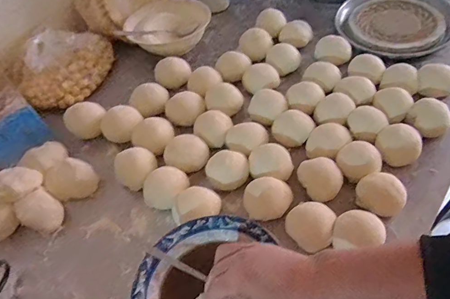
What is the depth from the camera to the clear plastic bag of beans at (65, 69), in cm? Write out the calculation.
Opposite edges: (15, 68), (112, 68)
Actual span across the line of sight ≈ 18.1 cm
Span in pixels = 112 - 15 = 97 px
Focal length ≈ 350 px
Depth = focal length · actual span / span in pixels = 350 · 18.1 / 97 = 65.3 cm
